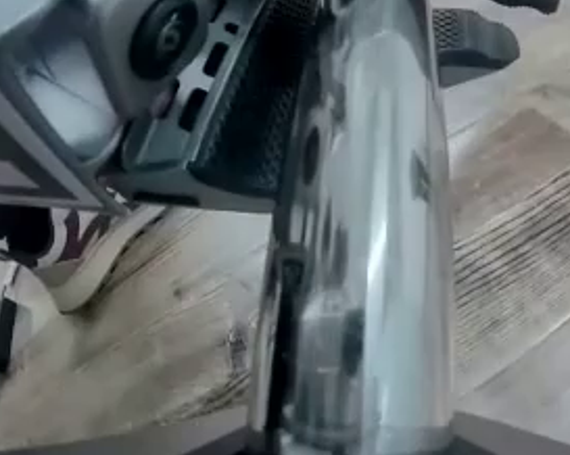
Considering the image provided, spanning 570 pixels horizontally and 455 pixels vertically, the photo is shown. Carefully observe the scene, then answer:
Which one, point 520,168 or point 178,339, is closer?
point 520,168

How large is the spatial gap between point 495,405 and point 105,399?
350 mm

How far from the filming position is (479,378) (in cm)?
16.5

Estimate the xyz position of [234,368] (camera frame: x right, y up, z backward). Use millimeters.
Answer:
(-44, -113, -248)

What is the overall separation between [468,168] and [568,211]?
0.311ft

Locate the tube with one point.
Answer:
(360, 249)

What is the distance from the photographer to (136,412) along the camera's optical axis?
0.265 metres

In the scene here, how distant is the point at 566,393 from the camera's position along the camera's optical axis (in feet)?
0.437

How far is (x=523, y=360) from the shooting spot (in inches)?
6.20

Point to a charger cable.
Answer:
(7, 328)

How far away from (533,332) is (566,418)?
0.061 meters

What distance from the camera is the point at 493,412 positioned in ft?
0.493

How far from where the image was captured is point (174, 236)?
367 mm

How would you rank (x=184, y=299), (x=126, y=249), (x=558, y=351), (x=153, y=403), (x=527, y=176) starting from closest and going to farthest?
(x=558, y=351) → (x=527, y=176) → (x=153, y=403) → (x=184, y=299) → (x=126, y=249)

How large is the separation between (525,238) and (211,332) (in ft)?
0.894

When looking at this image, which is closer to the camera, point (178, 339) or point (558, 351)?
point (558, 351)

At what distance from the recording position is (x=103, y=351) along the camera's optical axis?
1.061 feet

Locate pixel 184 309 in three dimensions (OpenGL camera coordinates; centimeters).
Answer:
(-9.8, -7.8, -30.4)

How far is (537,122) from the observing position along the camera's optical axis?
0.803 feet
